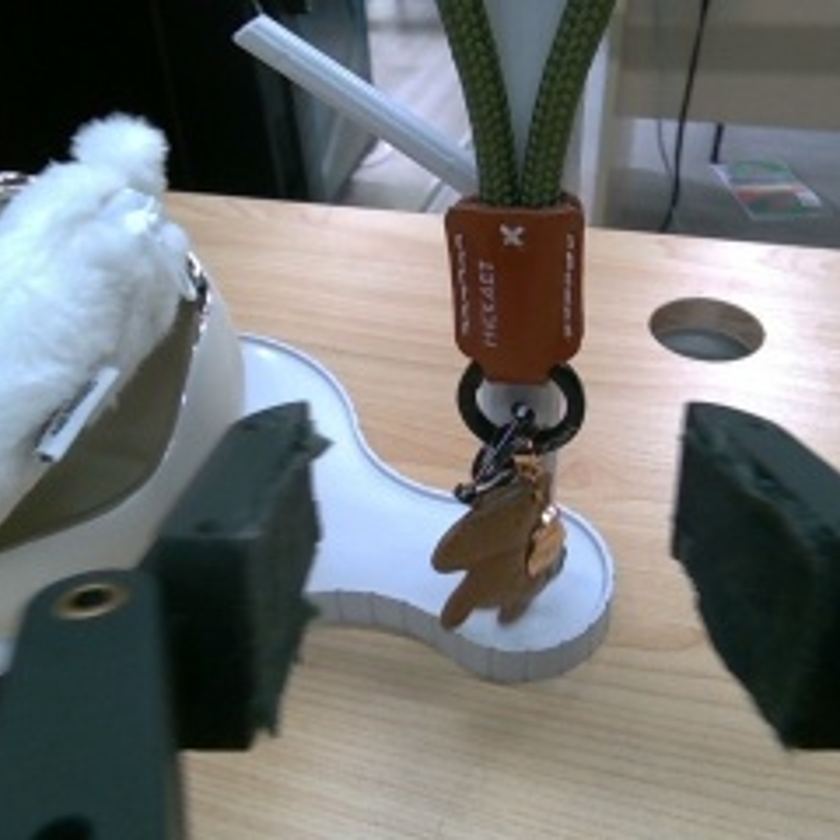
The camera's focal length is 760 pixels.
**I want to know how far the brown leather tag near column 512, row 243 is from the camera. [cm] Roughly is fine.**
14 cm

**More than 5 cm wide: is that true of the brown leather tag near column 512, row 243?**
no

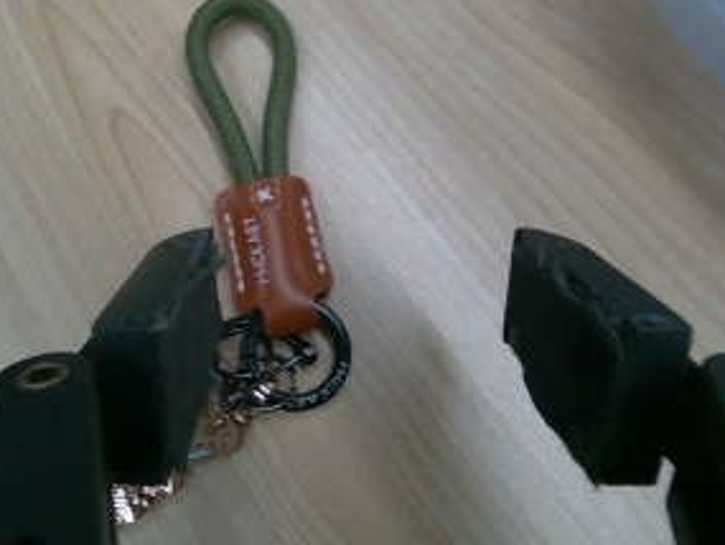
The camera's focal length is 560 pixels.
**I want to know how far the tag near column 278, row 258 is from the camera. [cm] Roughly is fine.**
14 cm

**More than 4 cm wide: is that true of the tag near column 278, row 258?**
no

